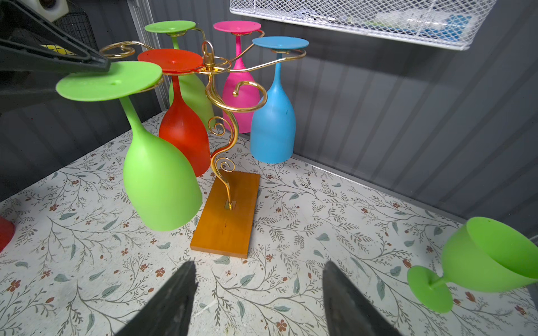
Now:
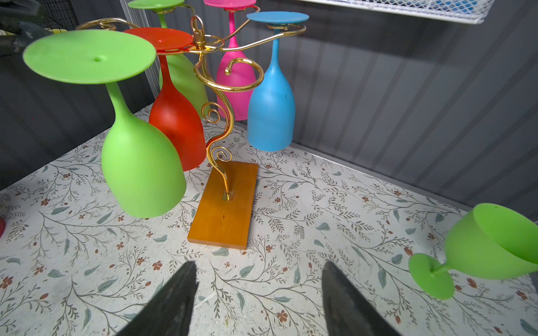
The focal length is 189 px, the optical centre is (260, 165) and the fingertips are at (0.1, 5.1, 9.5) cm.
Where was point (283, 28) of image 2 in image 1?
[285, 53]
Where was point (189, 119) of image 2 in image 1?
[196, 131]
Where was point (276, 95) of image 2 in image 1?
[278, 111]
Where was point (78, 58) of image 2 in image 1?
[98, 83]
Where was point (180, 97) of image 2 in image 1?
[189, 111]
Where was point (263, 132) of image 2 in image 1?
[265, 145]
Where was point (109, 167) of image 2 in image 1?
[127, 179]
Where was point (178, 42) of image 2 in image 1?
[190, 63]
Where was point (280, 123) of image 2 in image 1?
[281, 137]
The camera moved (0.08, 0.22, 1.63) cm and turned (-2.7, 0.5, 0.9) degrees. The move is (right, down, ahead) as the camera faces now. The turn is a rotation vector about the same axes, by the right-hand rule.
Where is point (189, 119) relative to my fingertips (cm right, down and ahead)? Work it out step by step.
Match in image 1: (196, 131)
Lens distortion: small
Corrected for the turn = (196, 131) rotated by (2.7, -0.5, -0.9) degrees = (193, 123)
Shift in x = 193 - 189 = 4 px, too small to triangulate
Depth by eye ≈ 27.4 cm
Right of the camera ≈ -10.4 cm
Down from the camera ≈ -6.2 cm
From the fingertips = (right, down, depth) - fingertips = (-10.4, -6.2, 27.4) - (0.1, 5.1, 9.5) = (-10.5, -11.3, 17.9) cm
Is that point where the fingertips would close? no
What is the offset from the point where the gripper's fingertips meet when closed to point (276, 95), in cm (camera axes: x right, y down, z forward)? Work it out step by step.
Match in image 1: (278, 111)
Lens distortion: small
Corrected for the turn = (278, 111) rotated by (2.7, -0.5, -0.9) degrees = (276, 101)
Shift in y = 101 - 95 = 6 px, too small to triangulate
Depth by eye ≈ 26.1 cm
Right of the camera ≈ 2.3 cm
Down from the camera ≈ -9.0 cm
From the fingertips = (right, down, depth) - fingertips = (2.3, -9.0, 26.1) - (0.1, 5.1, 9.5) = (2.2, -14.1, 16.6) cm
Is that point where the fingertips would close? no
